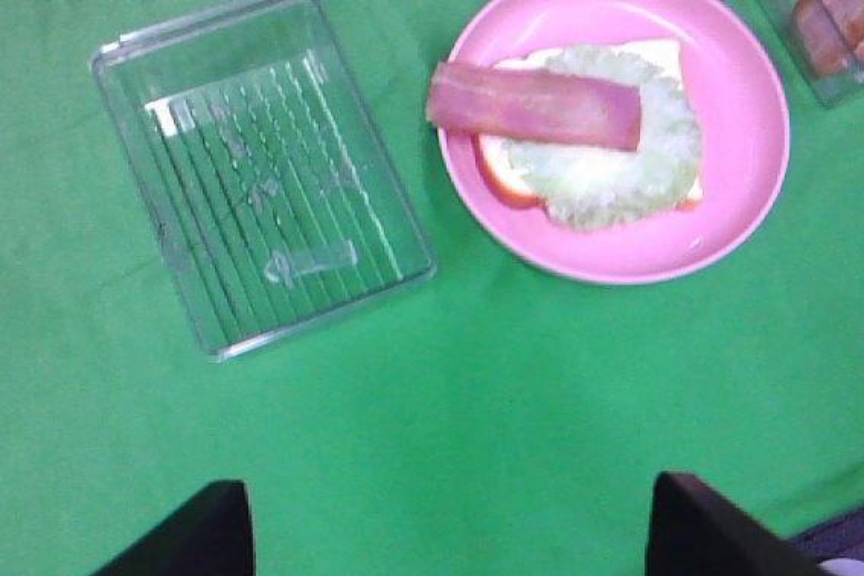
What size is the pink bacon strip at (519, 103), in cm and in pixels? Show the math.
True span ≈ 12.5 cm
Edges: (429, 94), (640, 115)
Apparent span = √((640 - 429)² + (115 - 94)²) = 212 px
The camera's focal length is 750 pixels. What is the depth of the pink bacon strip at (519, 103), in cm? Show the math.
Distance = focal length · true span / apparent span = 750 · 12.5 / 212 = 44.2 cm
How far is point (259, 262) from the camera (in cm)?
44.7
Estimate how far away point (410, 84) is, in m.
0.479
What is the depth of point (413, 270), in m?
0.450
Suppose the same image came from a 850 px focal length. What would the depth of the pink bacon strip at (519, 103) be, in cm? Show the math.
Distance = focal length · true span / apparent span = 850 · 12.5 / 212 = 50.1 cm
